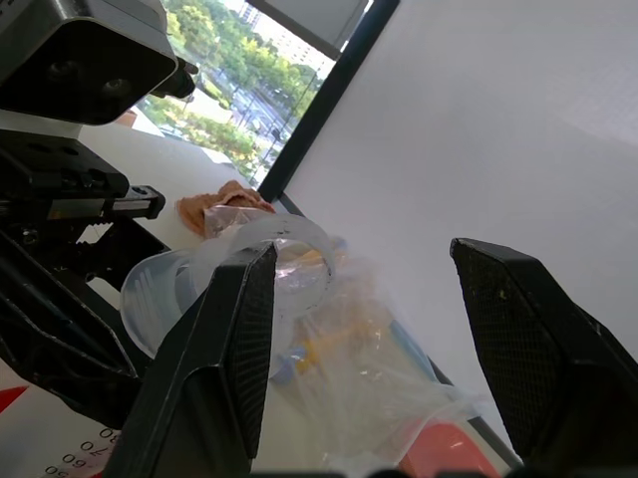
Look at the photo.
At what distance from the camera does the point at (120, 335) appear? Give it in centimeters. Roughly 9.5 centimeters.
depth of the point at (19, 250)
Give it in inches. That's 4.0 inches.
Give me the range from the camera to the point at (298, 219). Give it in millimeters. Roughly 152 millimeters.
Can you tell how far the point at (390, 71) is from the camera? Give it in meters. Its depth is about 0.782 meters.
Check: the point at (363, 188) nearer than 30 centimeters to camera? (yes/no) no
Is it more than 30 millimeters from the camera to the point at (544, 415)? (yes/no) yes
